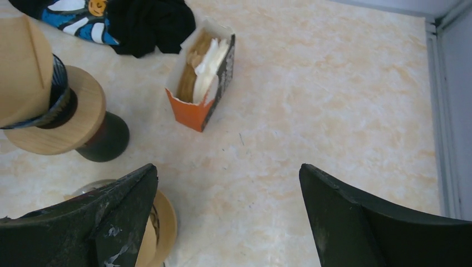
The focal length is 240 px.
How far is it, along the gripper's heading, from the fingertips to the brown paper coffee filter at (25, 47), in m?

The brown paper coffee filter at (25, 47) is 0.137 m ahead.

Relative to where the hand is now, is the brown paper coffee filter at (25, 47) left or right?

Going by the photo, left.

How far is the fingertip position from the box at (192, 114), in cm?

The fingertips are 22.8 cm from the box at (192, 114).

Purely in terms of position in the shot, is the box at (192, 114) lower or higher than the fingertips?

In the shot, the box at (192, 114) appears higher than the fingertips.

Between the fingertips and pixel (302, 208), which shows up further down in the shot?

Pixel (302, 208) is further down in the shot.

